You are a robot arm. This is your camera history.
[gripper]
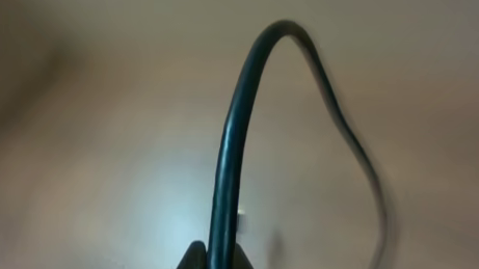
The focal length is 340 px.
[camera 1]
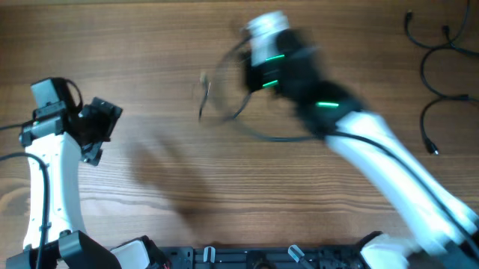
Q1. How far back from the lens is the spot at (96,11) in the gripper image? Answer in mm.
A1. Maybe 725 mm.

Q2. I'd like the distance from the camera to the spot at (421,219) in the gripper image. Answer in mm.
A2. The spot at (421,219) in the gripper image sits about 352 mm away.

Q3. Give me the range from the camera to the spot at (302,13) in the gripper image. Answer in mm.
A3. About 494 mm.

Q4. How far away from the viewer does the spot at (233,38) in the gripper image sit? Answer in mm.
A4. The camera is 593 mm from the spot at (233,38) in the gripper image.

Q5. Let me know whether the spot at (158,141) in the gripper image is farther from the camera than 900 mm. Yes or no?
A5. No.

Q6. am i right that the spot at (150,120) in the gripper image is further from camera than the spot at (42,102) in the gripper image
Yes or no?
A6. No.

